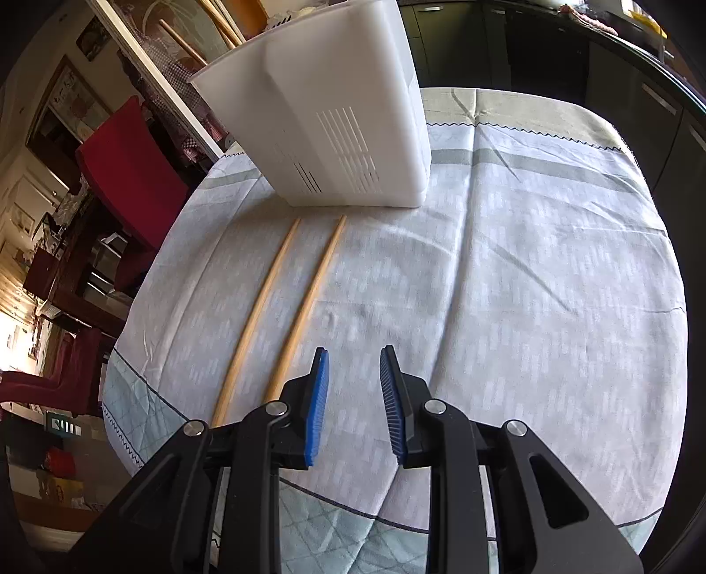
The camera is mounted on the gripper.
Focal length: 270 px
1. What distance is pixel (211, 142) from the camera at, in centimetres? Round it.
72
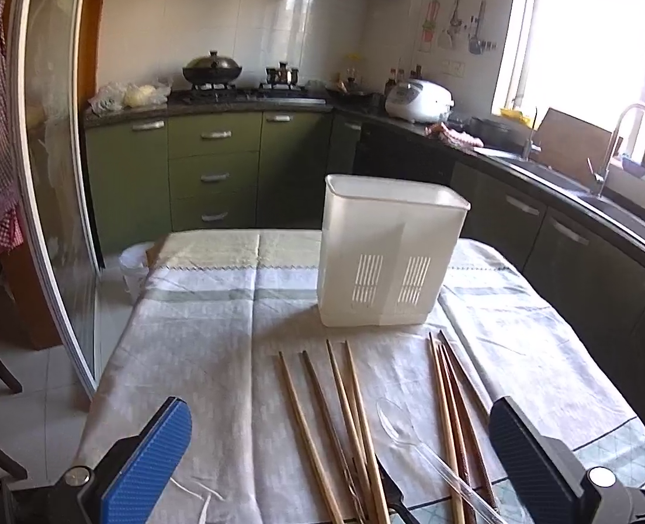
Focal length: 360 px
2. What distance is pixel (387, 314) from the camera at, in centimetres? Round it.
40
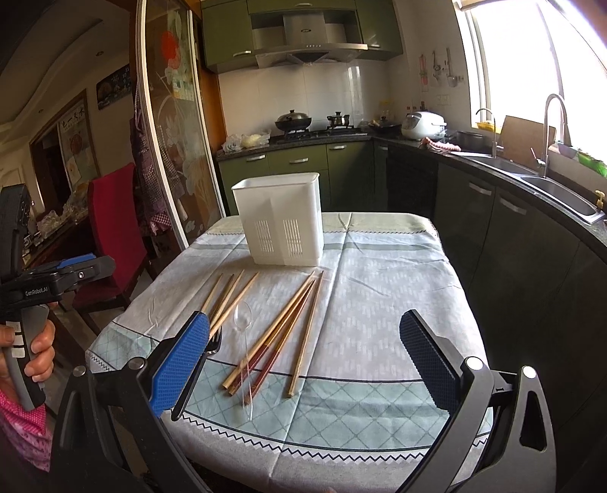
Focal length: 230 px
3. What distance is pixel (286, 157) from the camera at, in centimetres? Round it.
174
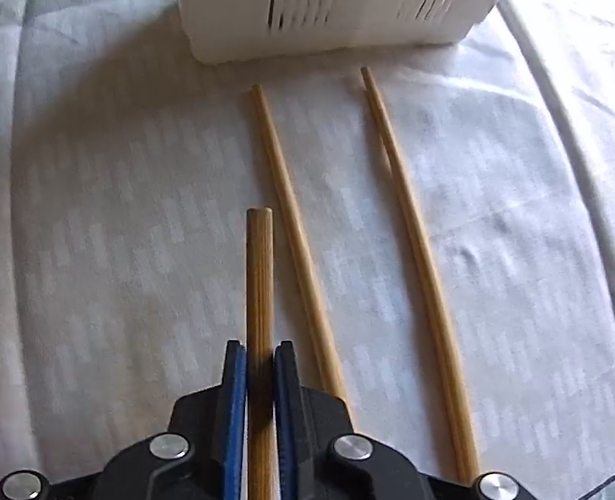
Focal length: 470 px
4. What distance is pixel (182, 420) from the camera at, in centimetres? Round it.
9
